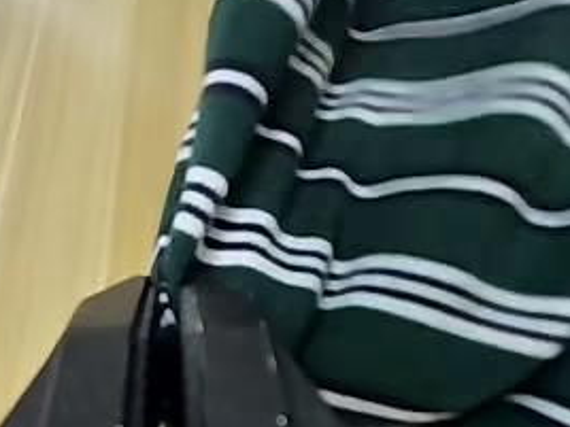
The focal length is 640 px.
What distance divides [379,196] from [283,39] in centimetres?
2.9

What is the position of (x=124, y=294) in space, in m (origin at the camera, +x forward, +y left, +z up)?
(0.075, 0.019, -0.010)

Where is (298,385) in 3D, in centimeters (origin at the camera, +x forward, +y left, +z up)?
(6.4, -0.1, -1.7)

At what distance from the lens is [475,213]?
3.95 inches

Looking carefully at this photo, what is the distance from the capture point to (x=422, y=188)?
0.10 meters

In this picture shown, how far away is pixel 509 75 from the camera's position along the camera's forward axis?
0.11 m

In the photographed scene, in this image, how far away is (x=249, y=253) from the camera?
0.328ft

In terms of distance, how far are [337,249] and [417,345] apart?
0.02 m

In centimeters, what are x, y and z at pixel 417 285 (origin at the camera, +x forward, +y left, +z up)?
(10.1, -1.9, -1.1)

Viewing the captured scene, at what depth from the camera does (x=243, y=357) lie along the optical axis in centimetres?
6.5

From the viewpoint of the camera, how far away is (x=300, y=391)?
63 mm

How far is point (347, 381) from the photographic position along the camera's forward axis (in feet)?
0.33

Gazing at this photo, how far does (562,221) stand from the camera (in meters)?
0.10

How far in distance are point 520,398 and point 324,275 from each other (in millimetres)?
31

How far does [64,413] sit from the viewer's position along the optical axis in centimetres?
5.8

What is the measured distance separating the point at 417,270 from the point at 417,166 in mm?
17
